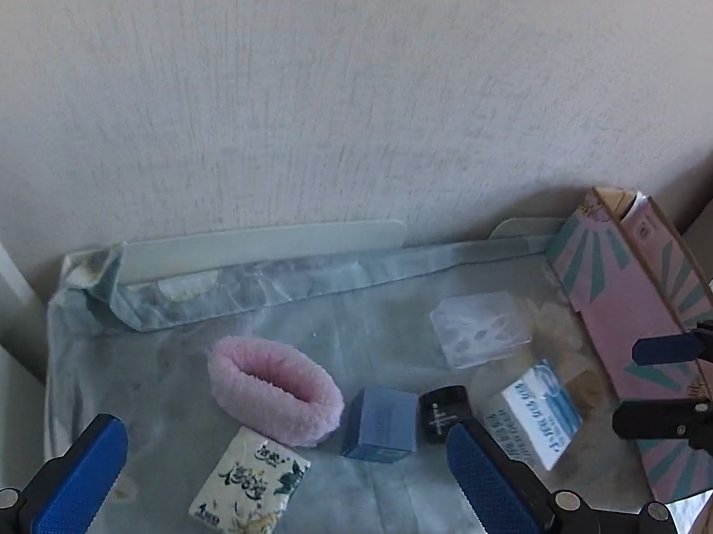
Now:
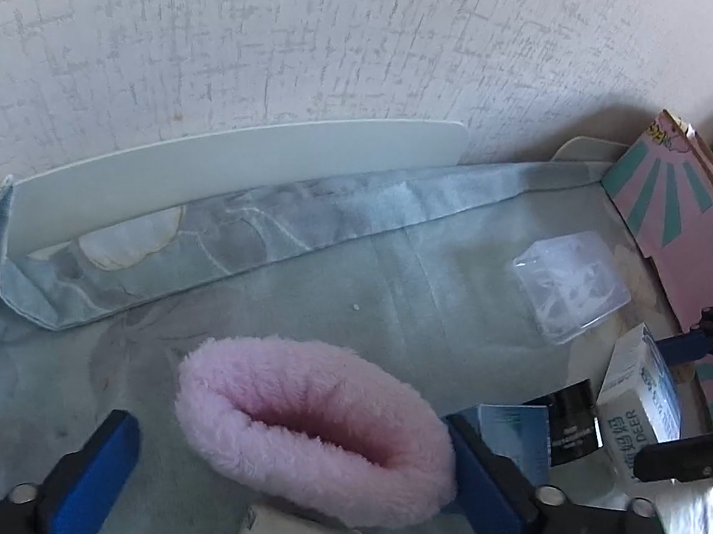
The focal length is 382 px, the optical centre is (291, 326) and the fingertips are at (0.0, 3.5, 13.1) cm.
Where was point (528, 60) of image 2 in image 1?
[446, 173]
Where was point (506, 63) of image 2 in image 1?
[427, 178]
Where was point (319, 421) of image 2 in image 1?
[275, 376]
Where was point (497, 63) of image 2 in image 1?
[420, 179]
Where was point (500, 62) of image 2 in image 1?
[422, 178]
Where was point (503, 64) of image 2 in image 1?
[425, 179]
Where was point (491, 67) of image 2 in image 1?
[415, 182]
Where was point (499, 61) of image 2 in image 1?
[421, 178]
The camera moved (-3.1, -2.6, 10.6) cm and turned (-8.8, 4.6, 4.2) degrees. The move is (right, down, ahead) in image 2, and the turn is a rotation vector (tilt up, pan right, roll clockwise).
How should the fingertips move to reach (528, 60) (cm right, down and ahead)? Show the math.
Same point in image 1: (446, 173)
Lens distortion: too large to triangulate
Depth by eye ≈ 13.9 cm
Right of the camera ≈ 13.0 cm
Down from the camera ≈ -14.6 cm
Offset = (right, down, depth) - fingertips = (13.0, -14.6, 13.9) - (0.0, 3.5, 13.1) = (13.0, -18.1, 0.8) cm
Between the fingers? no
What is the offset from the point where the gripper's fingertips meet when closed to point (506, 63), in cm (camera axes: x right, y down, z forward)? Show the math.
Same point in image 1: (427, 178)
Lens distortion: too large to triangulate
Depth by eye ≈ 13.8 cm
Right of the camera ≈ 11.2 cm
Down from the camera ≈ -13.6 cm
Offset = (right, down, depth) - fingertips = (11.2, -13.6, 13.8) - (0.0, 3.5, 13.1) = (11.2, -17.1, 0.7) cm
Between the fingers? no
